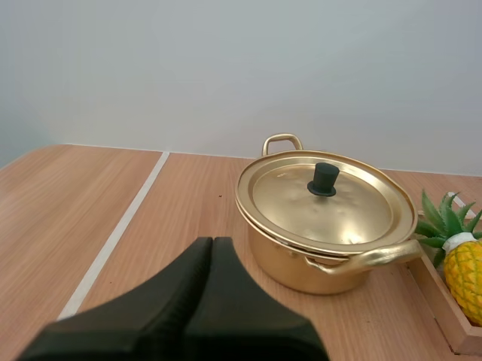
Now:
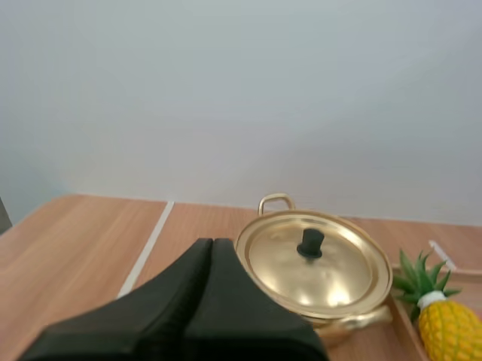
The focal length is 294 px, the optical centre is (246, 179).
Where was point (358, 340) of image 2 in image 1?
[373, 287]
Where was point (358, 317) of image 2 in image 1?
[382, 251]
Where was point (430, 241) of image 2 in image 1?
[448, 192]
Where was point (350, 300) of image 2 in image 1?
[369, 238]
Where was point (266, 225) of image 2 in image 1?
[272, 165]
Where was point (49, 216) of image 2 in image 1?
[33, 165]
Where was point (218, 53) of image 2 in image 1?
out of view
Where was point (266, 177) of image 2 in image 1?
[271, 123]
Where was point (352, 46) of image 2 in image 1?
out of view
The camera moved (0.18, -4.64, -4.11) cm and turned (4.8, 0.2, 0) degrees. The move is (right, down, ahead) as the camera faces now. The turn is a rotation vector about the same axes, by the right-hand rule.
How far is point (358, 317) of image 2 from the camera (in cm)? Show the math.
Match in image 1: (382, 251)
Lens distortion: small
Without the rotation = (382, 251) rotated by (-4.8, -0.2, 0) degrees = (384, 278)
Parallax in y = 278 - 317 = -39 px
Pixels from centre = 278 - 179 = 99 px
Depth = (focal length × move down - pixels from centre × move ahead) / parallax = (294 × (-4.64) - 99 × (-4.11)) / (-39) = (-1364.16 - (-406.89)) / (-39) = -957.27 / (-39) = 24.5 cm
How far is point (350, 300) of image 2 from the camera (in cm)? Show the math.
Match in image 1: (369, 238)
Lens distortion: small
Without the rotation = (369, 238) rotated by (-4.8, -0.2, 0) degrees = (370, 264)
Parallax in y = 264 - 300 = -36 px
Pixels from centre = 264 - 179 = 85 px
Depth = (focal length × move down - pixels from centre × move ahead) / parallax = (294 × (-4.64) - 85 × (-4.11)) / (-36) = (-1364.16 - (-349.35)) / (-36) = -1014.81 / (-36) = 28.2 cm
